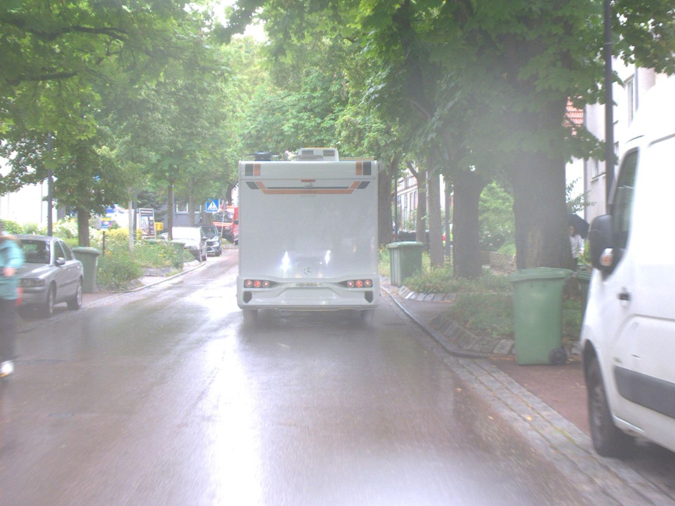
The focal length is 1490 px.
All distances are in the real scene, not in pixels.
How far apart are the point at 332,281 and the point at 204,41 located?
5.44m

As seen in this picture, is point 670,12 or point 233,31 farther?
point 233,31

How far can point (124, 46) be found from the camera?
94.0ft

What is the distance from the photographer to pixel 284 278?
2288 cm

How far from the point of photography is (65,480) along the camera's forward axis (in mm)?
9163

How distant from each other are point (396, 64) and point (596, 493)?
79.3 ft

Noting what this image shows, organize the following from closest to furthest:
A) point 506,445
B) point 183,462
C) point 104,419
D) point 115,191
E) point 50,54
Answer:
point 183,462 < point 506,445 < point 104,419 < point 50,54 < point 115,191

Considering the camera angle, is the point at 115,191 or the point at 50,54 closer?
the point at 50,54

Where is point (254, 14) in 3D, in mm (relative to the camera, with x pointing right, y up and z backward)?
(-1289, 3685, -23106)

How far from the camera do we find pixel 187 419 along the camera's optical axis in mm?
12020

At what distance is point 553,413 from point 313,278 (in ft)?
34.6

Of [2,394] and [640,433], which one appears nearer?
[640,433]

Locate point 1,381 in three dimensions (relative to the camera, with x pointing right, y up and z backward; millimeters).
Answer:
(-3214, -1218, -14252)

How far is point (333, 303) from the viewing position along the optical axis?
74.7 feet

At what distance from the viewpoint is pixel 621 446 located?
9802 mm

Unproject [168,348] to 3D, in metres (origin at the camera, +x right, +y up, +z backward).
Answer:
(-2.14, -1.20, -18.87)

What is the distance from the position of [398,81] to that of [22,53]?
8.30m

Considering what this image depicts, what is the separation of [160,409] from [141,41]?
13628 mm

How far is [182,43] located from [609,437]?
17.9 meters

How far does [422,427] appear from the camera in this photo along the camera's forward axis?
38.1ft

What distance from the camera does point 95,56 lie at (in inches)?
1176

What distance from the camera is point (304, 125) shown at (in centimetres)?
5420

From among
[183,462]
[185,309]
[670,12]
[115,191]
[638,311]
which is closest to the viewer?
[638,311]
